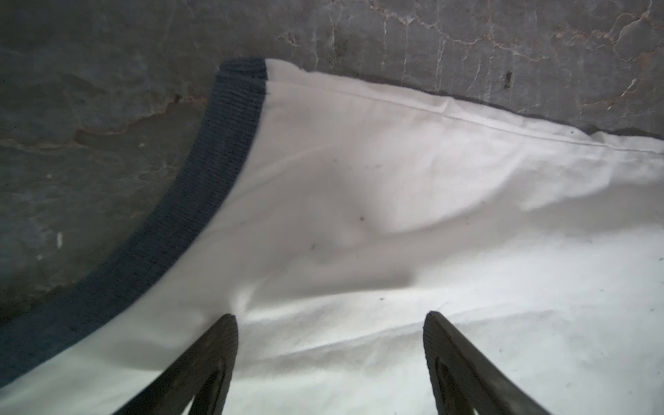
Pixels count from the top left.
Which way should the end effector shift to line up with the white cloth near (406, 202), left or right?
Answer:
right
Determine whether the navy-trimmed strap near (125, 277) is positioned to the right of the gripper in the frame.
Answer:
no
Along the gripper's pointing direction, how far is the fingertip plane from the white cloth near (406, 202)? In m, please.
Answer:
0.036 m
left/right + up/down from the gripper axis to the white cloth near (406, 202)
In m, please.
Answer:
0.036 m right; 0.038 m up
